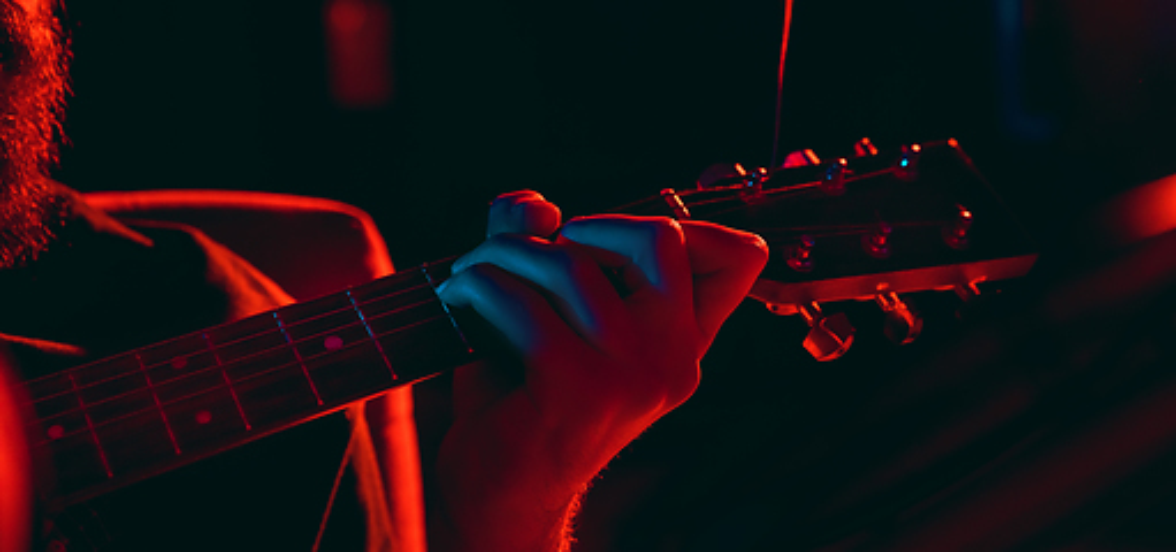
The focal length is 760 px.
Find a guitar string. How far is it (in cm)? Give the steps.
Pixel: (212, 389)
Endpoints: (42, 440), (443, 316)
Size in pixels = √((443 - 42)² + (440 - 316)²) = 420 px
Physical size ≈ 15.5 cm
Distance from the camera = focal length · physical size / size in pixels = 760 · 15.5 / 420 = 28.0 cm
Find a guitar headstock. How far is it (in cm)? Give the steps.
Pixel: (864, 233)
Endpoints: (620, 210), (1029, 242)
Size in pixels = √((1029 - 620)² + (242 - 210)²) = 410 px
Physical size ≈ 18.3 cm
Distance from the camera = focal length · physical size / size in pixels = 760 · 18.3 / 410 = 33.9 cm
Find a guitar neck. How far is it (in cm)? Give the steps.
Pixel: (238, 382)
Endpoints: (35, 447), (449, 318)
Size in pixels = √((449 - 35)² + (447 - 318)²) = 434 px
Physical size ≈ 16.4 cm
Distance from the camera = focal length · physical size / size in pixels = 760 · 16.4 / 434 = 28.7 cm
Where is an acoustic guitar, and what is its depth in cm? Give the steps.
Pixel: (420, 334)
Endpoints: (33, 431), (999, 203)
Size in pixels = √((999 - 33)² + (431 - 203)²) = 993 px
Physical size ≈ 39.6 cm
Distance from the camera = focal length · physical size / size in pixels = 760 · 39.6 / 993 = 30.3 cm
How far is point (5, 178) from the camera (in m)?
0.352
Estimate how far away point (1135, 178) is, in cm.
44.5
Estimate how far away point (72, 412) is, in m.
0.282
